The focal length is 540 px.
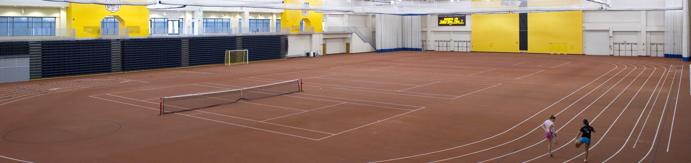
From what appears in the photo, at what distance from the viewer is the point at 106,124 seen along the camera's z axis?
18.1m

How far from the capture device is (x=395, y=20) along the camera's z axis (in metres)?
68.0

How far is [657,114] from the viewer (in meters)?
19.6

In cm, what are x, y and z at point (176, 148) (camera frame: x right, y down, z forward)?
(-458, 182, 1454)

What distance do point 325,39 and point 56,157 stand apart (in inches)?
1878

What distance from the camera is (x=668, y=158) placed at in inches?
516

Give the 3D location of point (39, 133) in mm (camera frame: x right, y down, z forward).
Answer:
(-9482, 1599, 16656)

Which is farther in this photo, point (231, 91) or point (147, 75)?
point (147, 75)

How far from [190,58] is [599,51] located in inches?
1615

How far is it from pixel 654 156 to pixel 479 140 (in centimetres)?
436

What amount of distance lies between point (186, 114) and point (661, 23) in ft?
157

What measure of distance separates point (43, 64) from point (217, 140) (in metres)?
24.5

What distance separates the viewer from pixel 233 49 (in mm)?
48031

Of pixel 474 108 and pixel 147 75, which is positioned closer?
pixel 474 108

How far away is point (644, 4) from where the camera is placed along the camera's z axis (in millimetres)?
40812

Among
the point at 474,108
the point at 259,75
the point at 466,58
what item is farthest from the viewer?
the point at 466,58

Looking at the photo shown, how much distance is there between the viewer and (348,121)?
1859 cm

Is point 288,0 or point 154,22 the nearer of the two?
point 288,0

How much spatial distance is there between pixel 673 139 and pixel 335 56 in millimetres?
43859

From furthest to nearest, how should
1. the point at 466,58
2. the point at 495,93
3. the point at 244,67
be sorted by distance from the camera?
the point at 466,58, the point at 244,67, the point at 495,93

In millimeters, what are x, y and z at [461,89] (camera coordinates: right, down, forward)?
(5981, 421, 27750)

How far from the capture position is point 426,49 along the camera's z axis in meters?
70.4

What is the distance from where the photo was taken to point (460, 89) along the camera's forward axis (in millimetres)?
27750
